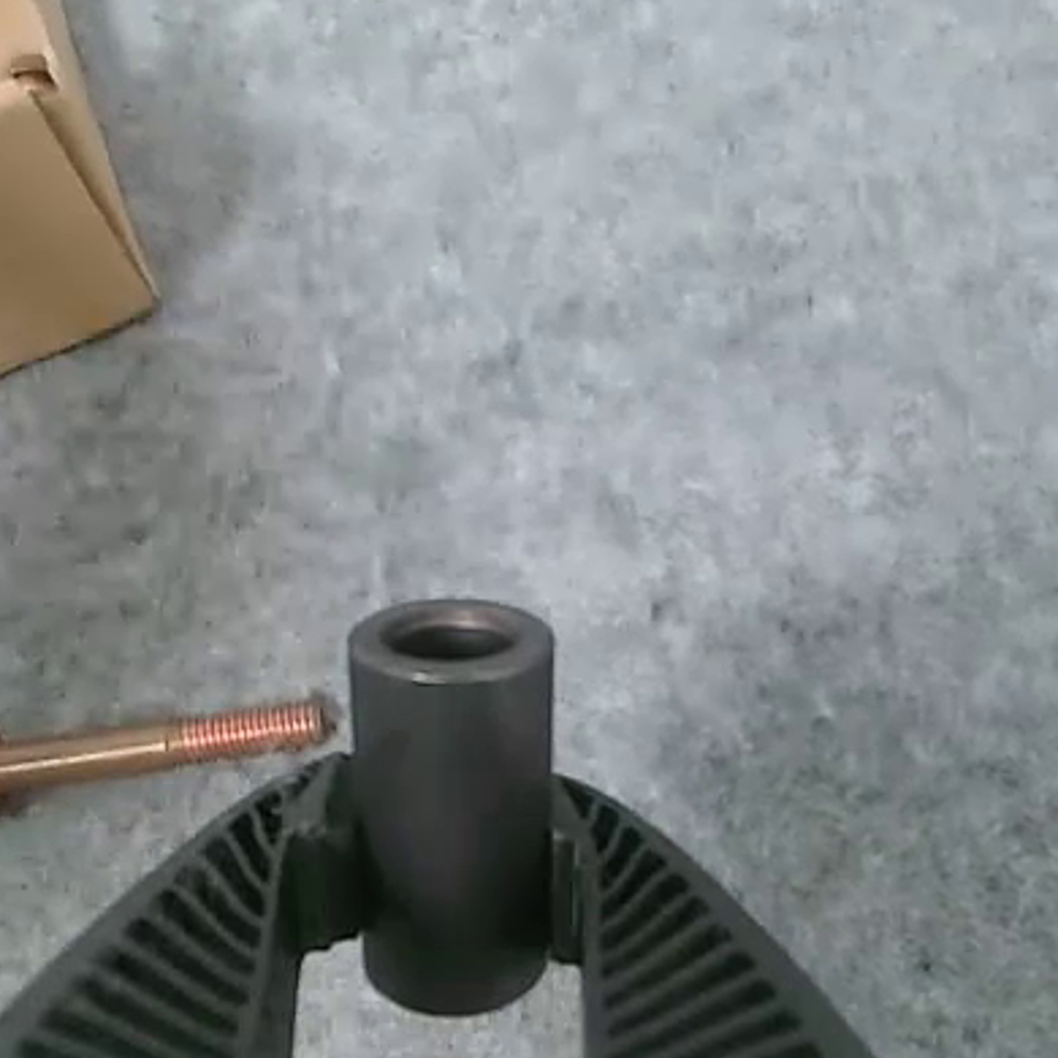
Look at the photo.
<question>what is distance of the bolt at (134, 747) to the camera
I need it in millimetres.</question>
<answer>Depth: 238 millimetres.</answer>
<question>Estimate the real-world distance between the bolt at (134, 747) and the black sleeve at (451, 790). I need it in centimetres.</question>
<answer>About 14.2 centimetres apart.</answer>
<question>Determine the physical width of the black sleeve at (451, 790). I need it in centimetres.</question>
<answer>Probably around 1.9 centimetres.</answer>
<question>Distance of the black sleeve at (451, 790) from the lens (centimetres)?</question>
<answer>The camera is 11.5 centimetres from the black sleeve at (451, 790).</answer>
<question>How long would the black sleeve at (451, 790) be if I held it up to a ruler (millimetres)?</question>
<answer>Maybe 43 millimetres.</answer>
